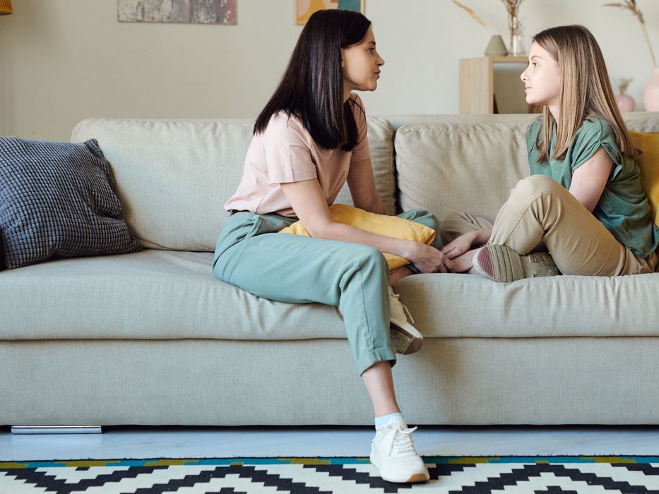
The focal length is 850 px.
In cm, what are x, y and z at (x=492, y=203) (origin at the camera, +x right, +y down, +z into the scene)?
(46, -12, 238)

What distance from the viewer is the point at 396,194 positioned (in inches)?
97.3

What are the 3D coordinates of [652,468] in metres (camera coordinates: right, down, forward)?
(0.64, 0.44, 1.67)

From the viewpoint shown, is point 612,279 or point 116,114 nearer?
point 612,279

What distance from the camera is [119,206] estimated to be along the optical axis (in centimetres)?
241

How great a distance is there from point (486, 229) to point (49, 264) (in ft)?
3.54

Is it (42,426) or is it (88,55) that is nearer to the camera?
(42,426)

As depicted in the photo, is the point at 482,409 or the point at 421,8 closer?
the point at 482,409

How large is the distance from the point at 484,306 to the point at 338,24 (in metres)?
0.72

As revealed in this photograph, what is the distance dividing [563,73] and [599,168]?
0.26 m

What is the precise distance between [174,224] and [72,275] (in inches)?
21.4

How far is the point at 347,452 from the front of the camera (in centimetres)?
180

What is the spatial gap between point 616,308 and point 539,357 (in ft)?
0.64

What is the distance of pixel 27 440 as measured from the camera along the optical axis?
1930 mm

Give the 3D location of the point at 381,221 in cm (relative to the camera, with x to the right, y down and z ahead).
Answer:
(12, -6, 204)

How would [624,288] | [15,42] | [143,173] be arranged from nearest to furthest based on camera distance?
[624,288], [143,173], [15,42]

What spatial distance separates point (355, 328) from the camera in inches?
66.5

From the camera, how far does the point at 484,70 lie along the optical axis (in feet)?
12.9

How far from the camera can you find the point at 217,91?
4116mm

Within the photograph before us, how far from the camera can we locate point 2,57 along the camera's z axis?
3.97 meters

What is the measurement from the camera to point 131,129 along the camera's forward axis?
2535 mm

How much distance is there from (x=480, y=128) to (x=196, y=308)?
107 centimetres

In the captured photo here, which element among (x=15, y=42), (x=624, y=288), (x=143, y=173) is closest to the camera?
(x=624, y=288)
